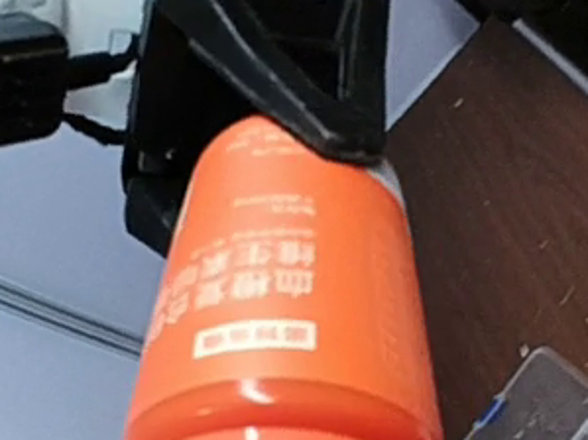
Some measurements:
Query: i need the depth for the spot at pixel 579,358
A rough figure will do.
Result: Around 47 cm.
Query: Which is the more faraway one, the spot at pixel 305,364 or the spot at pixel 339,116?
Result: The spot at pixel 339,116.
Query: Based on this photo, what's the distance between the spot at pixel 170,395 and the spot at pixel 343,181? A rough figure will do.
Result: Around 6 cm.
